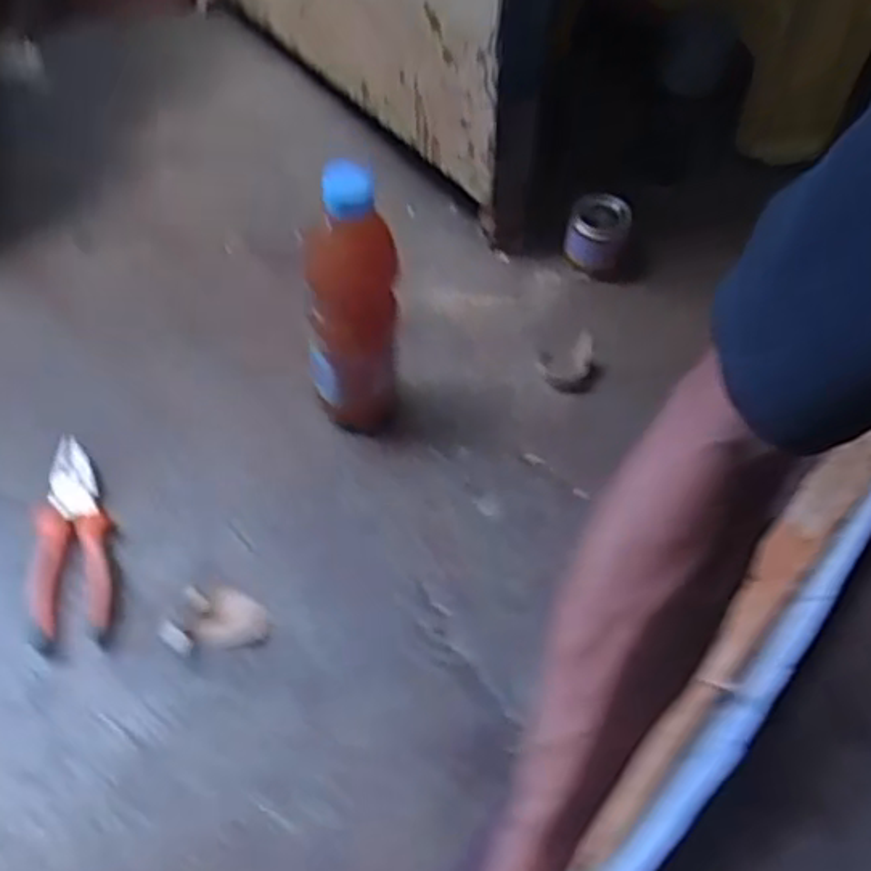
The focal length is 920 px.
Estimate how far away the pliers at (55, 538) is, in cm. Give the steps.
Opposite edges: (55, 450), (55, 648)
Real size across the line of sight: about 14.9 cm
Apparent size = 648 - 450 = 198 px
Distance = focal length * real size / apparent size = 920 * 14.9 / 198 = 69.2 cm
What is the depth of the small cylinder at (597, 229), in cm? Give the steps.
Opposite edges: (598, 193), (598, 276)
Real size across the line of sight: about 7.9 cm
Apparent size = 276 - 193 = 83 px
Distance = focal length * real size / apparent size = 920 * 7.9 / 83 = 87.6 cm
